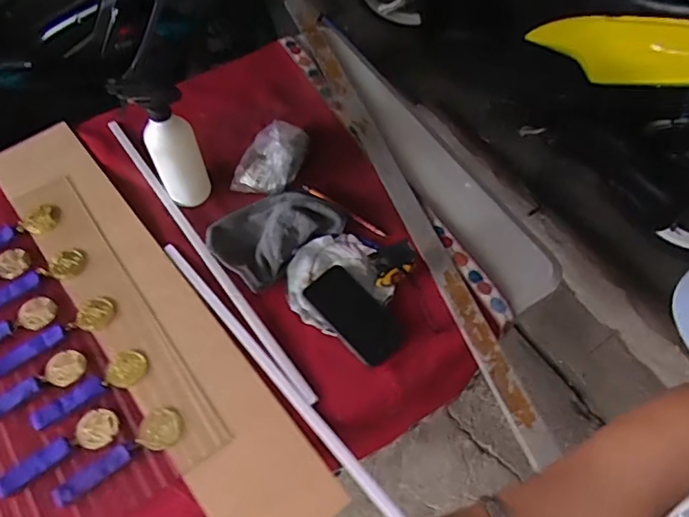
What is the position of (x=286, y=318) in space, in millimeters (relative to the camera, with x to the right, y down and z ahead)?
(-82, 86, 782)

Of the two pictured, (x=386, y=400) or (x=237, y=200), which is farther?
(x=237, y=200)

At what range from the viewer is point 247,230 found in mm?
860

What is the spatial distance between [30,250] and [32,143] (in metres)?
0.23

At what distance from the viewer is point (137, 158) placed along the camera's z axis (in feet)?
3.08

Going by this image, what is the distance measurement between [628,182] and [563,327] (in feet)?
1.46

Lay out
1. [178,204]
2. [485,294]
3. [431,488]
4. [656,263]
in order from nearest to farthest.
1. [485,294]
2. [178,204]
3. [431,488]
4. [656,263]

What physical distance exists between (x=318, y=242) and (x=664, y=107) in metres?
1.01

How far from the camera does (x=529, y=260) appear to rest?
0.85m

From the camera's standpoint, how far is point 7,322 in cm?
75.7

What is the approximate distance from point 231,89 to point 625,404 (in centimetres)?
128.0

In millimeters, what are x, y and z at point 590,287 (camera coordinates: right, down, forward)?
(727, 87, 1616)

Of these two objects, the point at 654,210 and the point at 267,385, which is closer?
the point at 267,385

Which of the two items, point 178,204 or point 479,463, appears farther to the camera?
point 479,463

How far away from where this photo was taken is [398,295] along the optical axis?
2.571 ft

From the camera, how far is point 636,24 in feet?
4.08

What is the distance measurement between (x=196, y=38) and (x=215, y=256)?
1.10 metres

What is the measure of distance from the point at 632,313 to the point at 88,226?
1.44m

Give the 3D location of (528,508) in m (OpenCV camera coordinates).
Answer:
(0.127, 0.172, 0.376)

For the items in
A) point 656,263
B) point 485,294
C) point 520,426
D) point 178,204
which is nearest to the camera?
point 520,426

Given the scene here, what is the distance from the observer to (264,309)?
2.587 ft

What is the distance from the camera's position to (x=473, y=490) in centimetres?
134.0

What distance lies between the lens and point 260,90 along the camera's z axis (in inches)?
39.23
